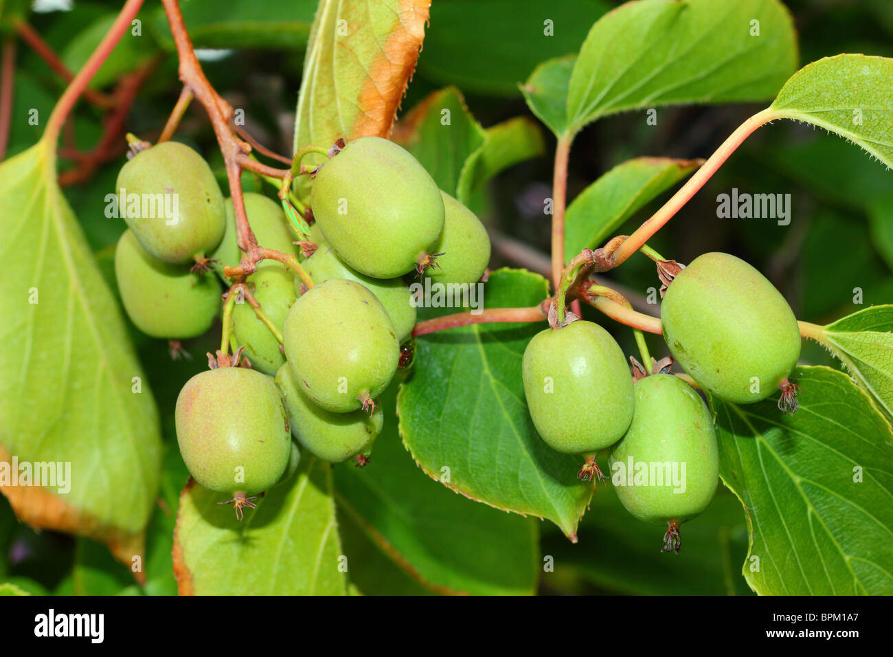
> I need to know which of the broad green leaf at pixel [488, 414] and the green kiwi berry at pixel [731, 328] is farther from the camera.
The broad green leaf.
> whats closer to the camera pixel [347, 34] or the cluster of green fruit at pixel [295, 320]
The cluster of green fruit at pixel [295, 320].
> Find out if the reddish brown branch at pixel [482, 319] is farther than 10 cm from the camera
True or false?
True.
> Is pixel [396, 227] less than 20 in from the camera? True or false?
True.
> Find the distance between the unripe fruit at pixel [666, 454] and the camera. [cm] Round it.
Approx. 22 cm.
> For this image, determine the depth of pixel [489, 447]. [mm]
Approx. 258 mm.
